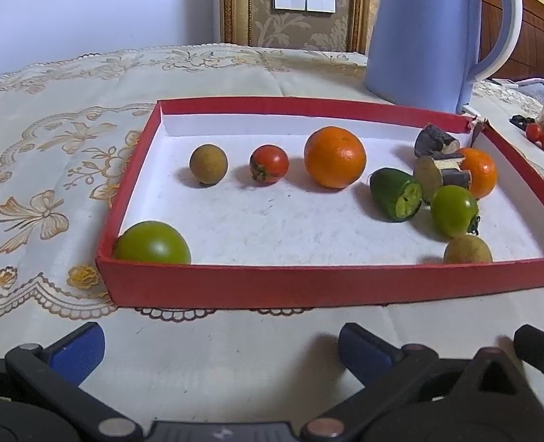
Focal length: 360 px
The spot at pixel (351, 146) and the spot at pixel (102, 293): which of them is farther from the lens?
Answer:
spot at pixel (351, 146)
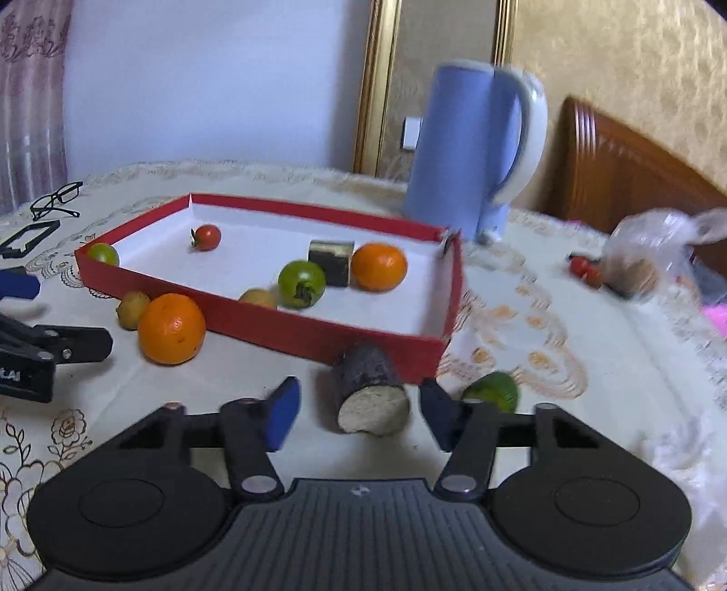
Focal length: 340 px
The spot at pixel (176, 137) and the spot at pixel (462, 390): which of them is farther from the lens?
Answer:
spot at pixel (176, 137)
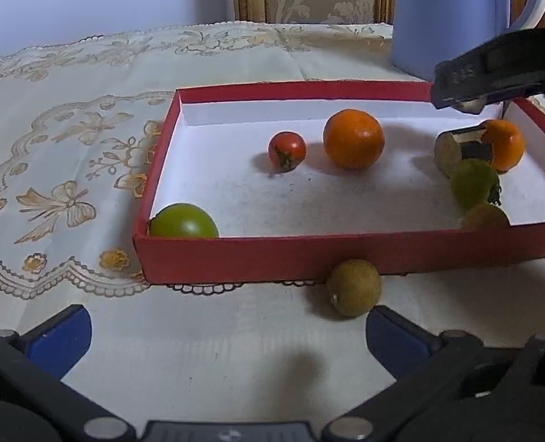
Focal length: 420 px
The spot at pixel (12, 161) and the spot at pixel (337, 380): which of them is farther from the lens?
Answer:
spot at pixel (12, 161)
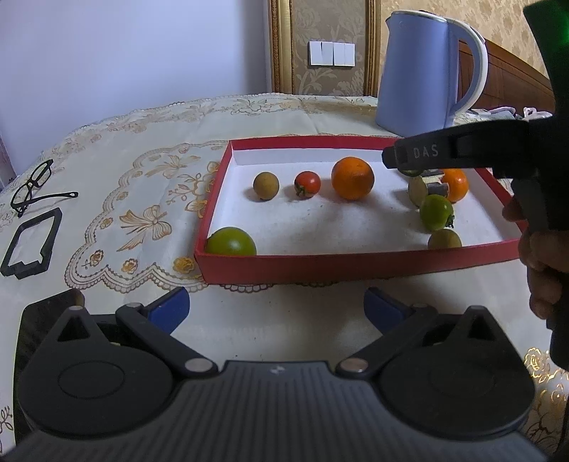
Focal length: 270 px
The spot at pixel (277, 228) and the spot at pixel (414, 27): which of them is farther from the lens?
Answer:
spot at pixel (414, 27)
